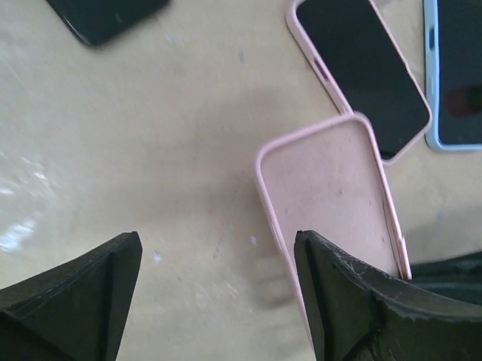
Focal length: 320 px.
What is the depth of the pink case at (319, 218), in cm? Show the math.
Real span ≈ 7.5 cm
Endpoints: (273, 234), (390, 195)
Apparent span = sqrt((390 - 273)^2 + (234 - 195)^2) = 123 px
Distance from the camera = focal length * real span / apparent span = 320 * 7.5 / 123 = 19.5 cm
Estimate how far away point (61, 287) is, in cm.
8.2
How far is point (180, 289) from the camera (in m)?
0.227
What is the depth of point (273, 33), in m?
0.244
